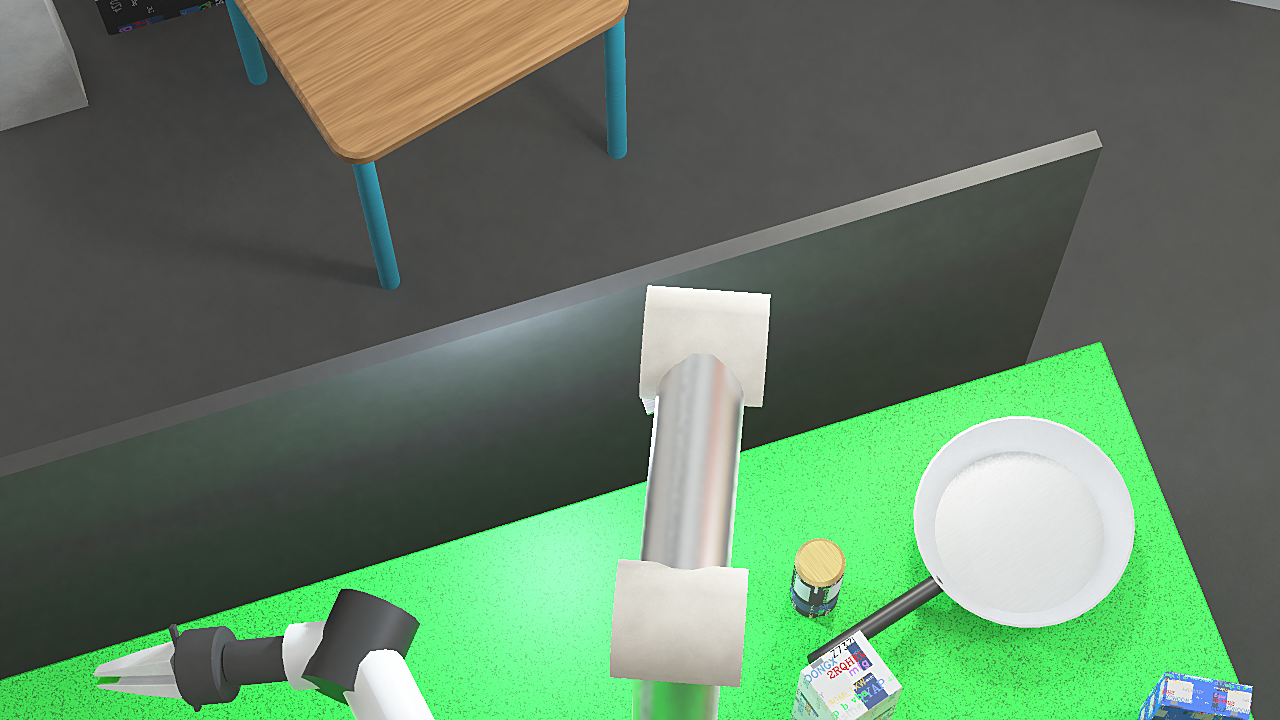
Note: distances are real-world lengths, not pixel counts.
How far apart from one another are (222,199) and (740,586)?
1.832 m

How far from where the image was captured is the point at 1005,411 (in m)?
3.164

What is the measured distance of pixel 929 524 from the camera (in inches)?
122.11

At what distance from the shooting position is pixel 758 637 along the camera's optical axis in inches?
121.04

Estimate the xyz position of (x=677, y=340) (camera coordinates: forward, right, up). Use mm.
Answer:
(2551, 34, 18)

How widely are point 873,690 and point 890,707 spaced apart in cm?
7.0

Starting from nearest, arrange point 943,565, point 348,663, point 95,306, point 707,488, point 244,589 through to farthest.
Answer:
point 707,488, point 348,663, point 943,565, point 244,589, point 95,306

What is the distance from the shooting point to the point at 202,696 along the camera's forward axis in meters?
2.849

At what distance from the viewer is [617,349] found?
10.167ft

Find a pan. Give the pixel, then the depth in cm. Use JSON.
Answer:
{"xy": [1015, 527], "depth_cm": 311.3}

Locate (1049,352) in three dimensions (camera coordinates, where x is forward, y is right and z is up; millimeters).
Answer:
(3976, 575, 11)

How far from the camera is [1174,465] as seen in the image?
12.852 feet

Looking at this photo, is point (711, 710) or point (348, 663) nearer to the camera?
point (711, 710)

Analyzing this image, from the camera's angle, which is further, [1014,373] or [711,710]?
[1014,373]

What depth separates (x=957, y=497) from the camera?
312.5 cm

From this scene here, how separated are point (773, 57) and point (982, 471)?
1166 millimetres

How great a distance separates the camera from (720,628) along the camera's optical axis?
7.873 ft

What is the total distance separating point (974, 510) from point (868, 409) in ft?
1.589
